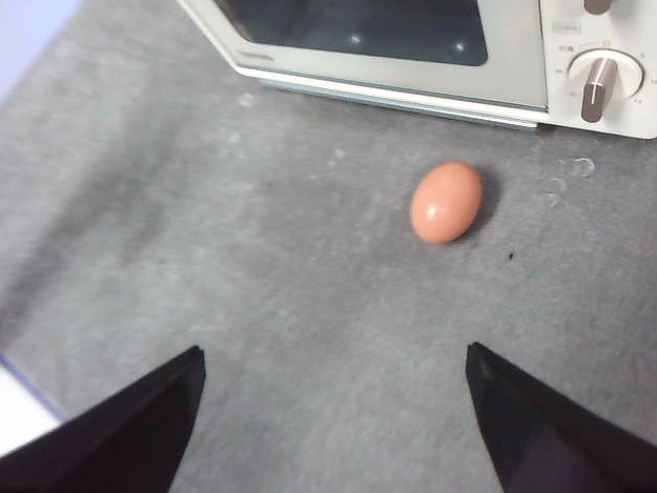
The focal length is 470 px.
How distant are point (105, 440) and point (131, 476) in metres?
0.01

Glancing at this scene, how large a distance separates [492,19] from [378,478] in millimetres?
272

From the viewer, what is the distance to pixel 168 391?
0.10 m

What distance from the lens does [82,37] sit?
0.70m

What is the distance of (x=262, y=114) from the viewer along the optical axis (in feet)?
1.54

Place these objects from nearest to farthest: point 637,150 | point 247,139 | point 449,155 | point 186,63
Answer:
point 637,150 < point 449,155 < point 247,139 < point 186,63

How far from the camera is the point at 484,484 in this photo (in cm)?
26.3

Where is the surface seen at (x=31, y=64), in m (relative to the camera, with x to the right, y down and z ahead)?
(-0.460, -0.282, 0.741)

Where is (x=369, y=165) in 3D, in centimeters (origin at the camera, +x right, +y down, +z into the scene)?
(3.4, -6.7, 38.9)

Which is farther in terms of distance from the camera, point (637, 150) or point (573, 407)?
point (637, 150)

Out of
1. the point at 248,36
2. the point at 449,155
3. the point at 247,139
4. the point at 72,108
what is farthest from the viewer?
the point at 72,108

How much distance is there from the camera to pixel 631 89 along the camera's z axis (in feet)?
0.81

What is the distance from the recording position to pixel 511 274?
0.30m

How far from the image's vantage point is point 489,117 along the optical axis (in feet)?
1.10

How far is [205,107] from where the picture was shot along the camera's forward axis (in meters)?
0.51

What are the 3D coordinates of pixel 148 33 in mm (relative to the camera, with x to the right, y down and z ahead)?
(-236, -280, 628)

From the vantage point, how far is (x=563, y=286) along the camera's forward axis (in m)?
0.29

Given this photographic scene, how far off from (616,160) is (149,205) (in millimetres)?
406

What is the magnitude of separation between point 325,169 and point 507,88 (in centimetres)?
16.1

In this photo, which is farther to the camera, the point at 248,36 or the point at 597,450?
the point at 248,36

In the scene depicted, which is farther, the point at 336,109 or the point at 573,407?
the point at 336,109

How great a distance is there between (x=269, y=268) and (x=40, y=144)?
1.407 ft
